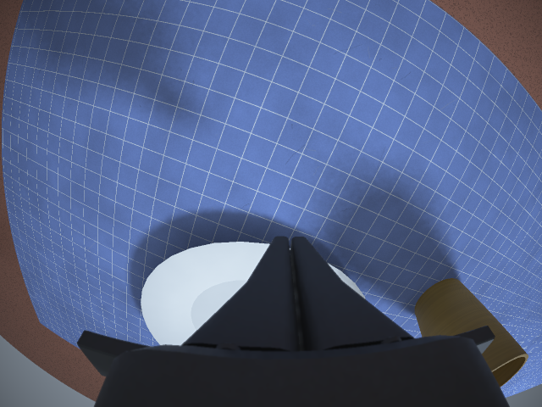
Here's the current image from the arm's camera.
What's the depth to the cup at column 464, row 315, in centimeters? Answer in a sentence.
The distance from the camera to the cup at column 464, row 315 is 15 centimetres.
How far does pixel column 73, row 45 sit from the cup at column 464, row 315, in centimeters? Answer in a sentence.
Going straight from the cup at column 464, row 315 to pixel column 73, row 45 covers 37 centimetres.
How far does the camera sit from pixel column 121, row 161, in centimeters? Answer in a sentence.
In this image, the depth of pixel column 121, row 161 is roughly 17 centimetres.
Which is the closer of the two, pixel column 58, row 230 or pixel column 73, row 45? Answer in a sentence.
Comparing pixel column 58, row 230 and pixel column 73, row 45, the smaller distance from the camera belongs to pixel column 73, row 45.
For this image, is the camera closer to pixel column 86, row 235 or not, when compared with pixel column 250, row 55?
No
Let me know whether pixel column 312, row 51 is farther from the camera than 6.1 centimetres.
Yes
